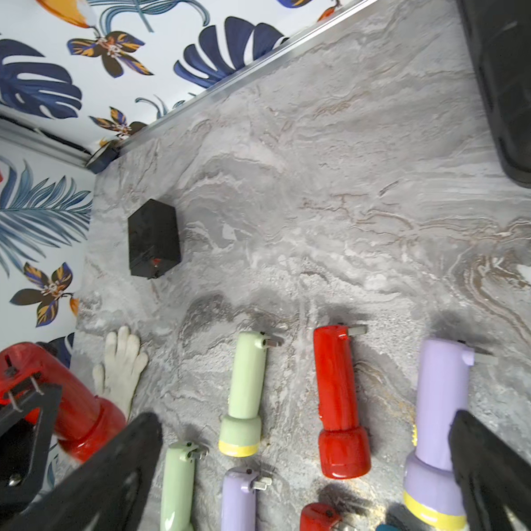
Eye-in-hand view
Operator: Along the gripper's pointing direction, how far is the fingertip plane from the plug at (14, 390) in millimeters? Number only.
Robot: 80
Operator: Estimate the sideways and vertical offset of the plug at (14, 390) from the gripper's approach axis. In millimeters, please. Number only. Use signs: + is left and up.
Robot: (201, -77)
